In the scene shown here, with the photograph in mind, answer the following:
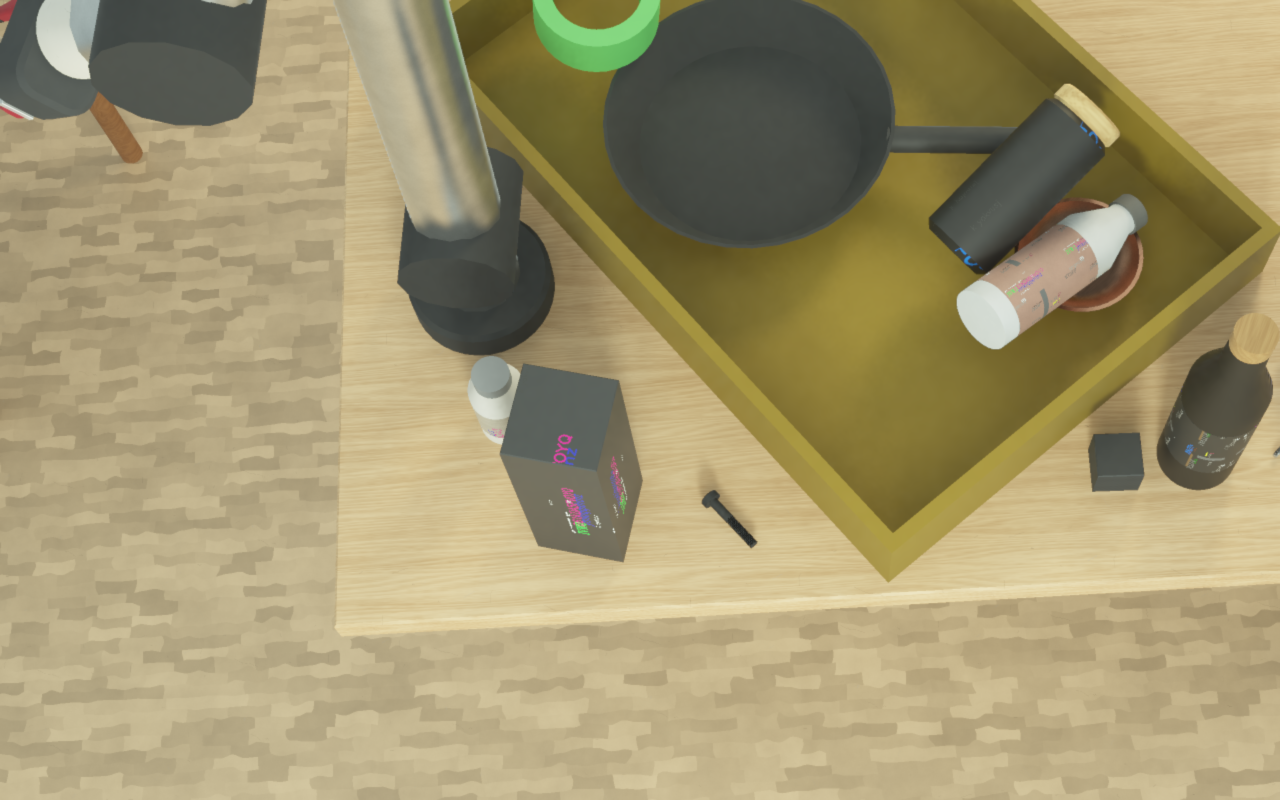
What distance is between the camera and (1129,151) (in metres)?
1.625

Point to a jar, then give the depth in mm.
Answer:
[1023,179], 1518 mm

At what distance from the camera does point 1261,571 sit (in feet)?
4.934

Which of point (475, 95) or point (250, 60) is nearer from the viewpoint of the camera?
point (250, 60)

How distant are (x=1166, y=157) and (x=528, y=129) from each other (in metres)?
0.528

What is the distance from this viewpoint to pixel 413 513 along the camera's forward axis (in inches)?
62.11

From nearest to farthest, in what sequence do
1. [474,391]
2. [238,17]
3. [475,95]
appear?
[238,17] → [474,391] → [475,95]

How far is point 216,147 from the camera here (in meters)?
2.557

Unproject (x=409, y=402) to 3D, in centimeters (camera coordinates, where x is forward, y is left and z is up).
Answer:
(161.4, 18.7, -0.2)

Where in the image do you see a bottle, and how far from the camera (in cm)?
(493,395), 151.5 cm

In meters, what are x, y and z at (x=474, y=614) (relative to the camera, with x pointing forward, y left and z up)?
(1.542, 0.128, -0.166)

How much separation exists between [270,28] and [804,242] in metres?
1.218

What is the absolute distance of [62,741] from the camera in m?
2.278

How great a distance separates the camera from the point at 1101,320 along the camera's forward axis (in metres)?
1.588

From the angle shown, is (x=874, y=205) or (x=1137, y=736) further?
(x=1137, y=736)

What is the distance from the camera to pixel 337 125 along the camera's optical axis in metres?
2.555

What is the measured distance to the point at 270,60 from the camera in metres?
2.600

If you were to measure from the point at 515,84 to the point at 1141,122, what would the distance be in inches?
20.71

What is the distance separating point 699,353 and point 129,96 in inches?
22.11
